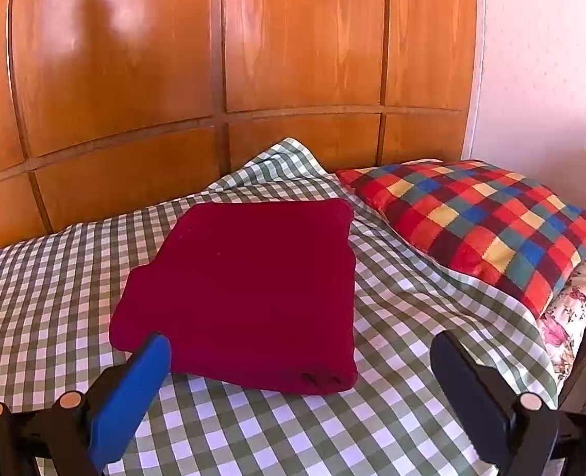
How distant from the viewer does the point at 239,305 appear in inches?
10.81

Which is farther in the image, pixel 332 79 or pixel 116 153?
pixel 332 79

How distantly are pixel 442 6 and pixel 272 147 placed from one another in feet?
2.157

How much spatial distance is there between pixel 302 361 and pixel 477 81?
107.5cm

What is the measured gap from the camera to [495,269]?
1.214ft

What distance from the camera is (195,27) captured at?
0.450 m

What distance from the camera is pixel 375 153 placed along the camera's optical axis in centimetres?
81.6

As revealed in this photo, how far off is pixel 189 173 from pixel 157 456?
52.1 cm

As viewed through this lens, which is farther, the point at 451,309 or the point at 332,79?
the point at 332,79

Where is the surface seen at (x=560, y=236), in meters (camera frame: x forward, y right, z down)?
(0.374, 0.432, -0.006)

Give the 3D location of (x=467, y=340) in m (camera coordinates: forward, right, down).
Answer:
(0.284, 0.184, 0.108)

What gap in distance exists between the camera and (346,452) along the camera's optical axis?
19.8cm

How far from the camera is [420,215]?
483 mm

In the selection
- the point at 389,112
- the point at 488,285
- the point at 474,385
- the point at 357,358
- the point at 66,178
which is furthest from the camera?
the point at 389,112

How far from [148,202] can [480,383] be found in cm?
63.0

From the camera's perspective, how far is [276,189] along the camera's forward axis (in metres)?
0.598

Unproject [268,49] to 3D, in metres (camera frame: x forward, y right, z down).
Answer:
(0.535, -0.049, -0.367)

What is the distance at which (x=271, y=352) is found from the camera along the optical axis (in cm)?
24.0

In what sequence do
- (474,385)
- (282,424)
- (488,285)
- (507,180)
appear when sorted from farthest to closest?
(507,180), (488,285), (282,424), (474,385)

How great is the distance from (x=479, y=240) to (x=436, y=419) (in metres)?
0.292

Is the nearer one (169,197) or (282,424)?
(282,424)

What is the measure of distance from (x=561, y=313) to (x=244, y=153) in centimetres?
62.6

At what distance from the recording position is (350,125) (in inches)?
28.60
